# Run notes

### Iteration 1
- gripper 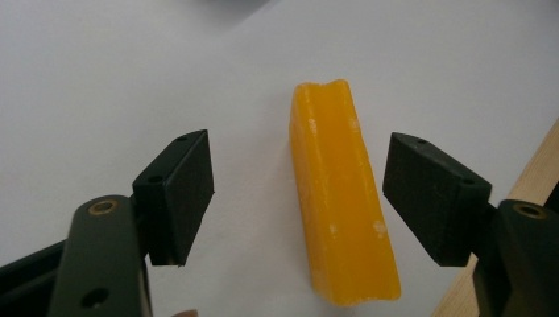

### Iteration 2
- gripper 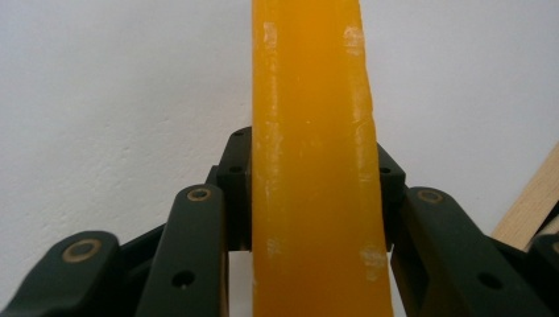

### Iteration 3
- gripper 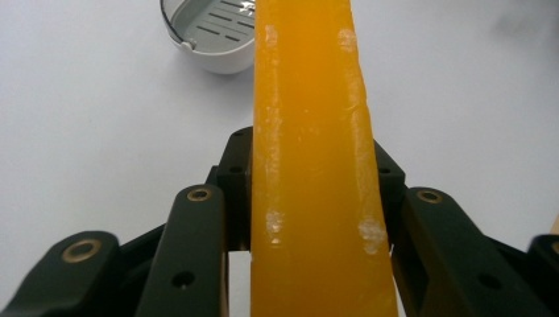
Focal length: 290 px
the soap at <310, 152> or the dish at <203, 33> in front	soap
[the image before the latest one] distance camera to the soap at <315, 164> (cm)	8
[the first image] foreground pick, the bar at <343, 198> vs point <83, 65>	bar at <343, 198>
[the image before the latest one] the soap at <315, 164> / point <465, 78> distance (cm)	14
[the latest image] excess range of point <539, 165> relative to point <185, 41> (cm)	4
